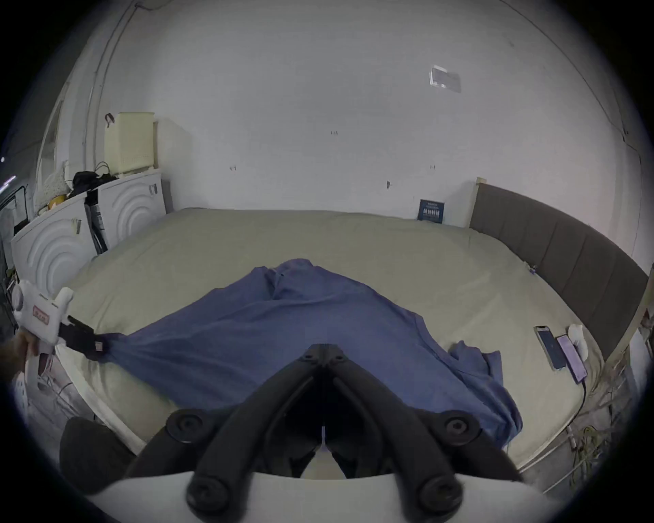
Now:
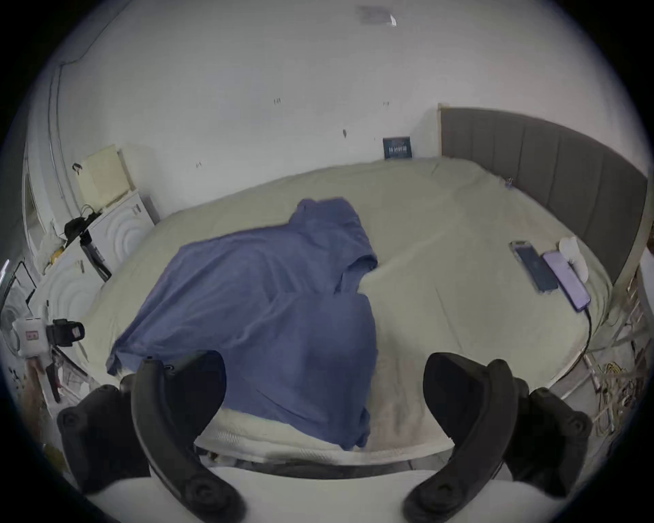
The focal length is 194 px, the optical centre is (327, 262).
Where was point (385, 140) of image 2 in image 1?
[423, 201]
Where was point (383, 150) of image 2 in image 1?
[418, 210]
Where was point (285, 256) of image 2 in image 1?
[349, 313]
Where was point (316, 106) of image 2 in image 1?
[369, 150]
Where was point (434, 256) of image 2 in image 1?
[484, 337]
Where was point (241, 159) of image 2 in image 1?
[278, 178]
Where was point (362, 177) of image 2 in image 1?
[405, 236]
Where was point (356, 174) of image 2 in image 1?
[397, 231]
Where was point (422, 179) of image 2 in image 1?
[461, 252]
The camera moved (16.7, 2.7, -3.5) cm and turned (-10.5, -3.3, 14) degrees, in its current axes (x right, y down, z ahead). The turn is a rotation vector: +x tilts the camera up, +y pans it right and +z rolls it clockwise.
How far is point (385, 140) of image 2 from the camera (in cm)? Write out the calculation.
Same point in image 1: (423, 201)
Lens distortion: too large to triangulate
Estimated depth: about 96.6 cm
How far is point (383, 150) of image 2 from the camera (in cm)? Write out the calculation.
Same point in image 1: (418, 210)
Lens distortion: too large to triangulate
Estimated depth: about 100.8 cm
